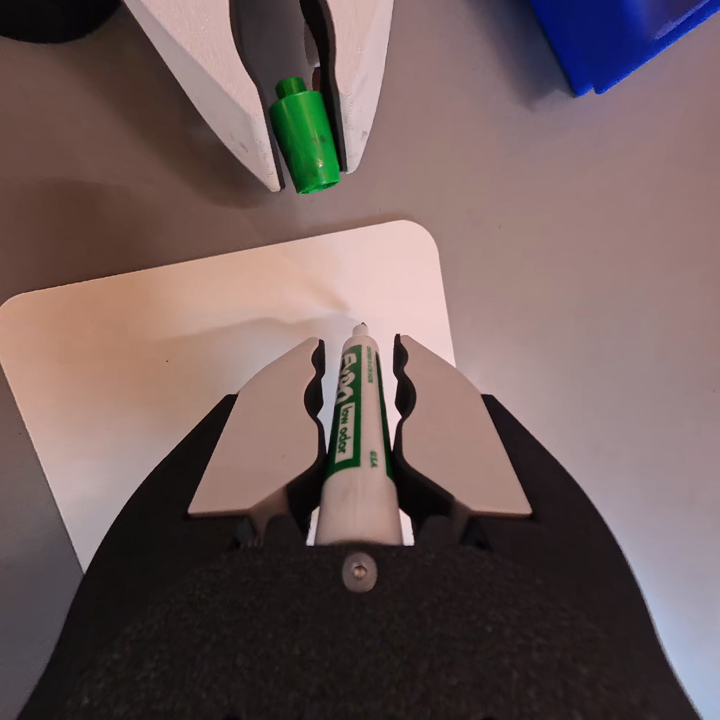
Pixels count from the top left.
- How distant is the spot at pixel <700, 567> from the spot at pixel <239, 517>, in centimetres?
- 34.3 centimetres
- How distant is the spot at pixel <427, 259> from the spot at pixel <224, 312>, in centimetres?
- 11.5 centimetres
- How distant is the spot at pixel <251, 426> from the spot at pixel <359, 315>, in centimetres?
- 10.2 centimetres
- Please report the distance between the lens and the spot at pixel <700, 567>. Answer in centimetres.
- 22.4 centimetres
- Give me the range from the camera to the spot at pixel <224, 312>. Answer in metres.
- 0.161 metres
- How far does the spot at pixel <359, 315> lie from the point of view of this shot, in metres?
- 0.170 metres
